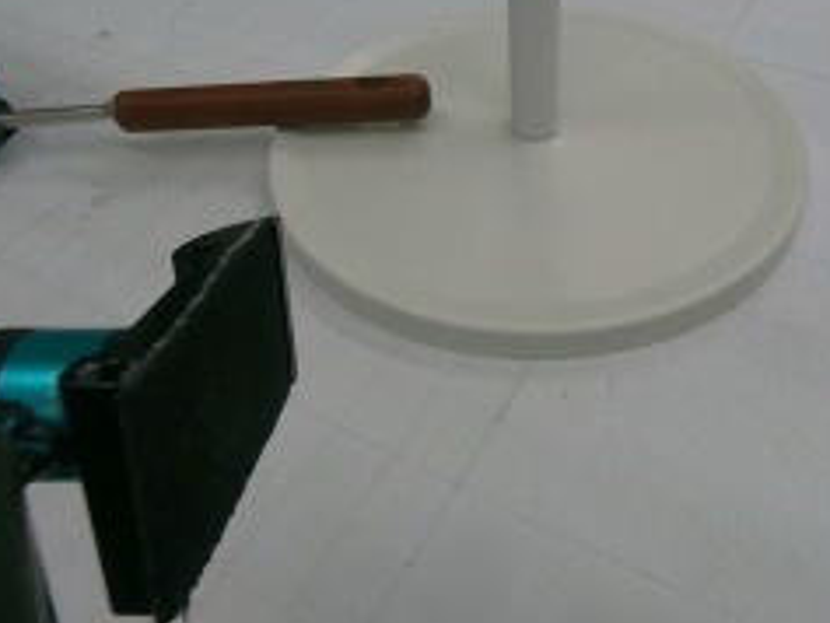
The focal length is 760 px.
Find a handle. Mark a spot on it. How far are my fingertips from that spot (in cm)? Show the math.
Where the fingertips would meet: at (556, 274), depth: about 11.2 cm
Handle: at (344, 99), depth: about 29.2 cm
Ahead = object depth - fingertip depth = 29.2 - 11.2 = 18.0 cm
Right of the fingertips: about -6.7 cm
Down from the fingertips: about -5.6 cm
Distance = sqrt(ahead^2 + right^2 + down^2) = sqrt(18.0^2 + (-6.7)^2 + (-5.6)^2) = 20.0 cm
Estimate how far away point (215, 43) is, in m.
0.386
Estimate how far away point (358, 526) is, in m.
0.197
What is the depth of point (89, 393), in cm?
6.3
